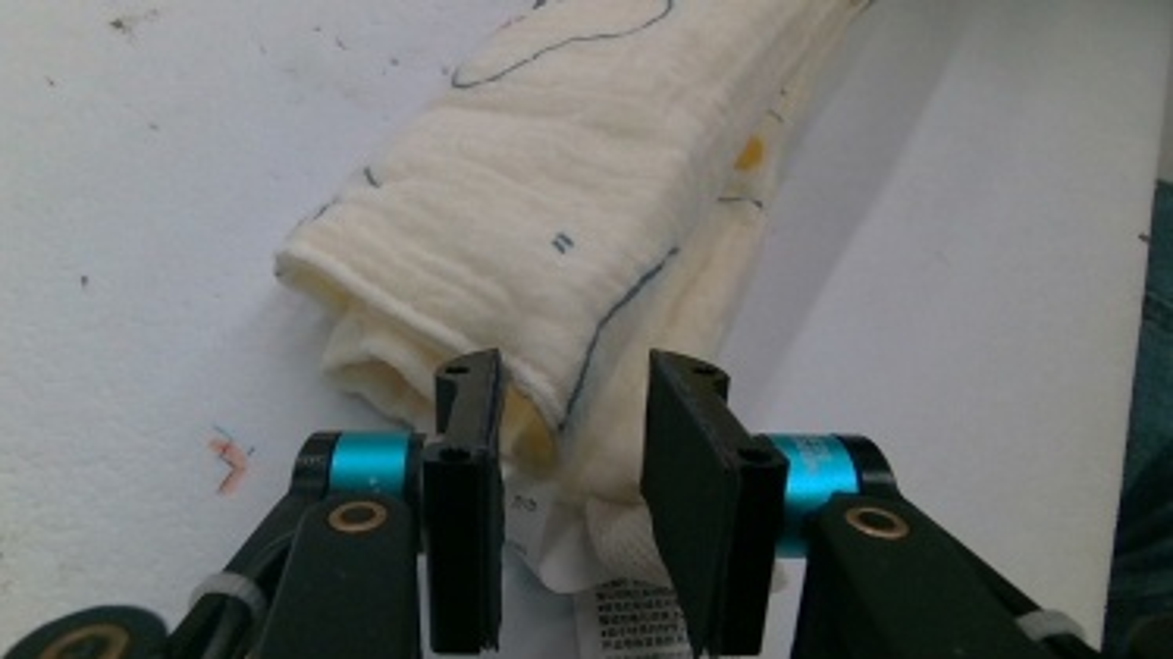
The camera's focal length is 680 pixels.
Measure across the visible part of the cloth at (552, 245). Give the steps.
Physical size: about 7.9 cm
Edge pixels: (354, 179), (732, 305)
Apparent size = sqrt((732 - 354)^2 + (305 - 179)^2) = 398 px
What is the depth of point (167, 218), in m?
0.15
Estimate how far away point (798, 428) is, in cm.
13.8
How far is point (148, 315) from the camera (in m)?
0.14
